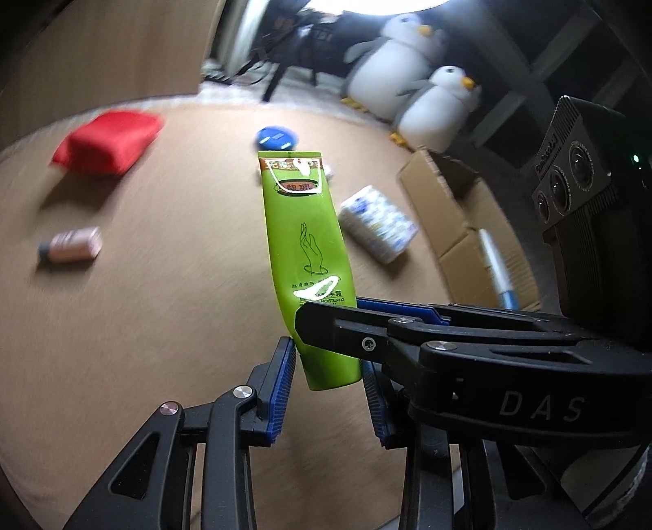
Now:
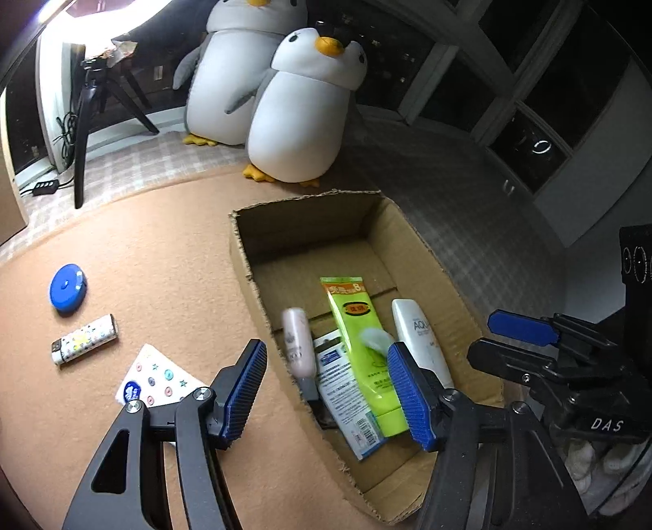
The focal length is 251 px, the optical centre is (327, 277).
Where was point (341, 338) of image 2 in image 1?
hidden
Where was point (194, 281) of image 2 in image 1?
[377, 176]
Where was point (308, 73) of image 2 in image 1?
[455, 94]
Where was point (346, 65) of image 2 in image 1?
[472, 97]
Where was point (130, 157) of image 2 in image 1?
[300, 91]
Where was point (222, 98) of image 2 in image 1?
[387, 83]
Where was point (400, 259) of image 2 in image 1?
[482, 213]
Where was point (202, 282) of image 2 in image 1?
[382, 179]
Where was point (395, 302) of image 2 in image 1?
[482, 230]
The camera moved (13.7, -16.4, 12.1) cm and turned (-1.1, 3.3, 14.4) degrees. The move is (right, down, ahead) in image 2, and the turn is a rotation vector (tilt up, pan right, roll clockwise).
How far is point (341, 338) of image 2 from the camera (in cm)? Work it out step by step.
Match in image 1: hidden, so can't triangulate
Depth by eye ≈ 21.2 cm
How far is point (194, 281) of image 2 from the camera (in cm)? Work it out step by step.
Match in image 1: (377, 176)
Lens distortion: too large to triangulate
Depth by eye ≈ 21.1 cm
